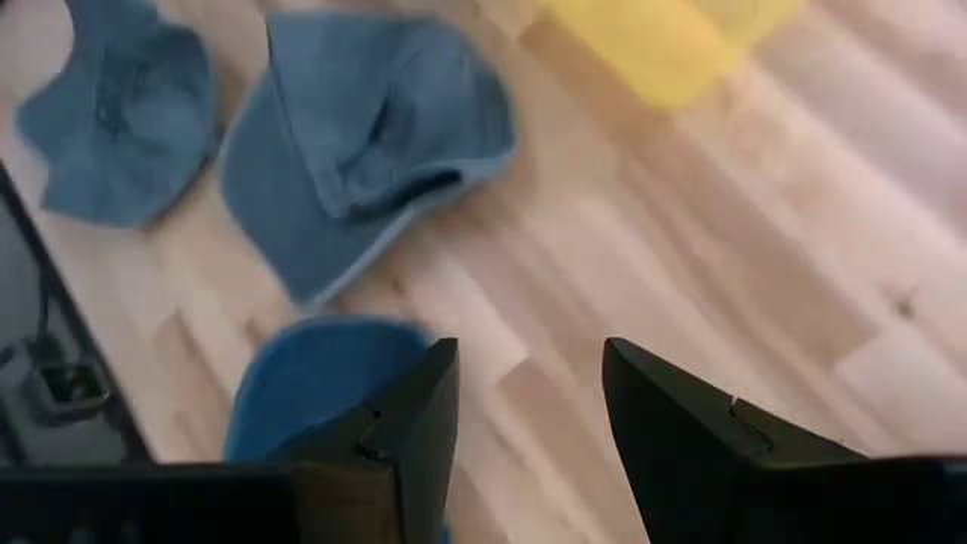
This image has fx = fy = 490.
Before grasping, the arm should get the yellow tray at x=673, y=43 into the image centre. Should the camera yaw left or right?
right

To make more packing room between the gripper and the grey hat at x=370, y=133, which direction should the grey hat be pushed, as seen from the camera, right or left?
left

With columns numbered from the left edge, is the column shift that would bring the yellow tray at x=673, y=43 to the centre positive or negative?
negative

